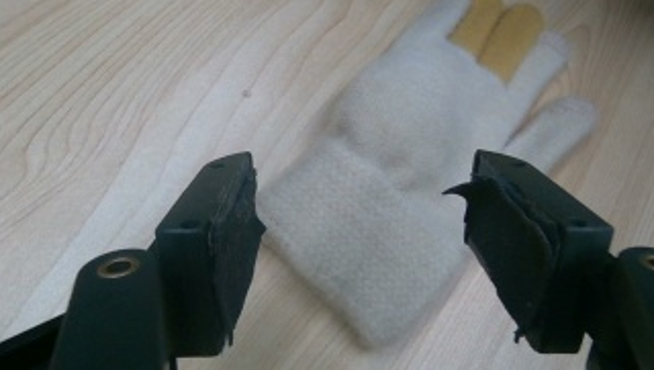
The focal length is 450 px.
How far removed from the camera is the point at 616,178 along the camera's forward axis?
217 millimetres

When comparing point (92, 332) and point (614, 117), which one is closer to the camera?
point (92, 332)

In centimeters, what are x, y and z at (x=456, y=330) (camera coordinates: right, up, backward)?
(5.2, -5.8, -17.5)

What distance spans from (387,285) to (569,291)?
0.090 m

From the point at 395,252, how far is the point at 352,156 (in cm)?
4.1

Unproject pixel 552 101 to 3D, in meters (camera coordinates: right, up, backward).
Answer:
(0.117, 0.043, -0.228)

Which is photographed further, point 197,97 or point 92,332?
point 197,97

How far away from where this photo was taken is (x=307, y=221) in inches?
6.58

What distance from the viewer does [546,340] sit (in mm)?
81

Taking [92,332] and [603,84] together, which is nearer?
[92,332]

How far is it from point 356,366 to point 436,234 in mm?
59

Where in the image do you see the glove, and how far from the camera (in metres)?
(391,225), 0.171 metres

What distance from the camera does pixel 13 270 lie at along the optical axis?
0.531ft

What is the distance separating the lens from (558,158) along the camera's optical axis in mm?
215

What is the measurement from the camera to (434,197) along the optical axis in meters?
0.183

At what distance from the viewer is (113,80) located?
0.201 metres

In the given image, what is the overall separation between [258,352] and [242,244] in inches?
3.34

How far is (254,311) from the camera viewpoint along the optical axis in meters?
0.167
